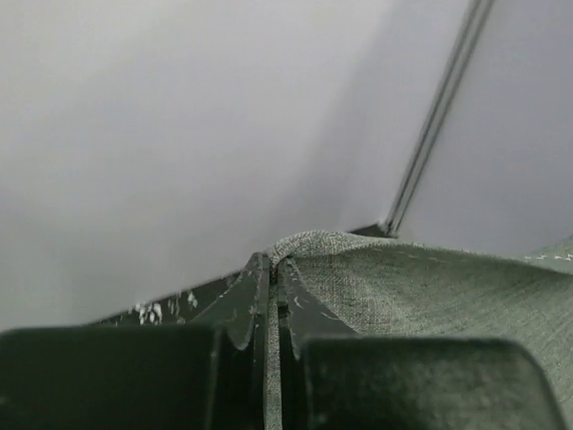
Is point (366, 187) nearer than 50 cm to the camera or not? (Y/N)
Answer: N
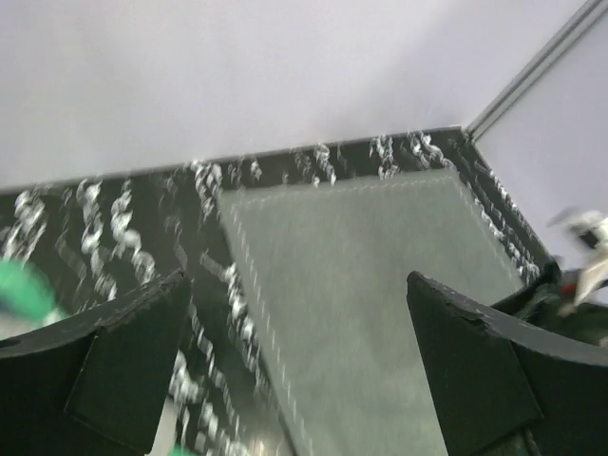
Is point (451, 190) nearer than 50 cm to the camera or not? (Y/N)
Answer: N
